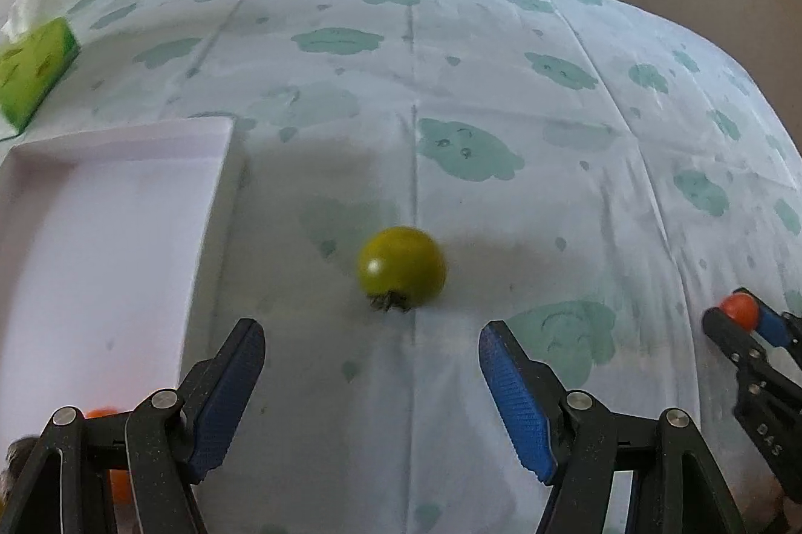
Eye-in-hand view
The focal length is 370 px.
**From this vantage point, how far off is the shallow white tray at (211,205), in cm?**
15.4

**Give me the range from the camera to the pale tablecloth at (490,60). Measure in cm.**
26.1

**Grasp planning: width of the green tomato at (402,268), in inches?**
1.4

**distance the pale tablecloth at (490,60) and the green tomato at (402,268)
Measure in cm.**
20.6

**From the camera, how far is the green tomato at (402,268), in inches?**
5.6

